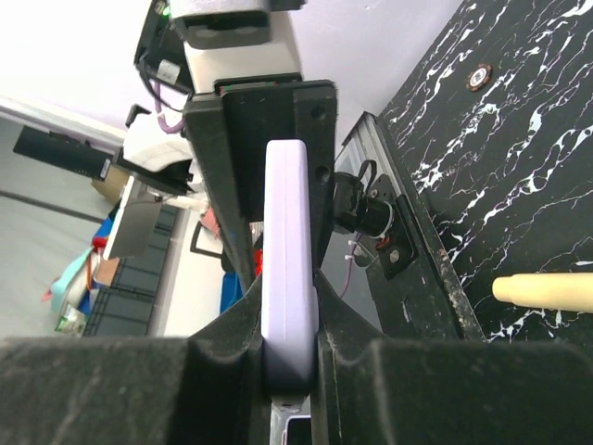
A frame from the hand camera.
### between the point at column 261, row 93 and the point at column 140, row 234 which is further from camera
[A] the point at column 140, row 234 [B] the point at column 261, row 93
A

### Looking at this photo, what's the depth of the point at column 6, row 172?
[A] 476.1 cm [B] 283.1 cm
B

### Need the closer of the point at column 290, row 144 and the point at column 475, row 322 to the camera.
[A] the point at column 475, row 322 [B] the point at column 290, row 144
B

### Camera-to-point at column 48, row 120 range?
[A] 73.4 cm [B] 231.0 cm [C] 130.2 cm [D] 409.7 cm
A

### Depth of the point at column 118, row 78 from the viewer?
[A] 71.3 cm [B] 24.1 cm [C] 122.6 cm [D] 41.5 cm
A

